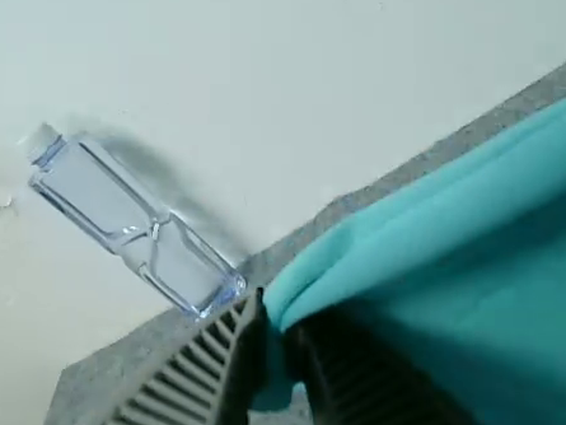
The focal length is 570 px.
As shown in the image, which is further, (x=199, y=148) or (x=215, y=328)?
(x=199, y=148)

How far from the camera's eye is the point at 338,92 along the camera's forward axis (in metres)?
0.499

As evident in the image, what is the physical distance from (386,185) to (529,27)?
0.173 metres

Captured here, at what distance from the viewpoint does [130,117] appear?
0.511 m

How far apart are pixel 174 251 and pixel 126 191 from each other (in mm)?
70

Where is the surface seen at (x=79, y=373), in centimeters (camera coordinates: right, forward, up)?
(-21.2, 61.4, -16.8)

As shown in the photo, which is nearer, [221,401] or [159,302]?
[221,401]

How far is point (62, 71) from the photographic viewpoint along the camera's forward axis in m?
0.483

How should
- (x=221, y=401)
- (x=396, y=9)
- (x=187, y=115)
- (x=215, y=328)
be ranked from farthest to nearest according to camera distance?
(x=187, y=115) → (x=396, y=9) → (x=215, y=328) → (x=221, y=401)

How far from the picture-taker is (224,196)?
1.876ft

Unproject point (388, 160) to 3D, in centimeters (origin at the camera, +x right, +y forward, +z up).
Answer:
(10.0, 53.7, 4.9)

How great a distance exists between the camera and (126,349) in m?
0.578

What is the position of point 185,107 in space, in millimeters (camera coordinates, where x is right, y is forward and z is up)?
(-86, 508, 92)

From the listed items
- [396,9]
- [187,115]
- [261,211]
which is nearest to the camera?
[396,9]

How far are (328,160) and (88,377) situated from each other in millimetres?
327

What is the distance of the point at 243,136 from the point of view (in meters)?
0.529

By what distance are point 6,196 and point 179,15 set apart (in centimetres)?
24.0

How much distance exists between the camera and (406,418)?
8.9cm

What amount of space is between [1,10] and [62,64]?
5.7cm

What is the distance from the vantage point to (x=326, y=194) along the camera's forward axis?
0.560m

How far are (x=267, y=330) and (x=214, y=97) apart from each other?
40.0 centimetres

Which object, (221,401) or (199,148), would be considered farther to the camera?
(199,148)

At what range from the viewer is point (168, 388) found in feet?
0.314
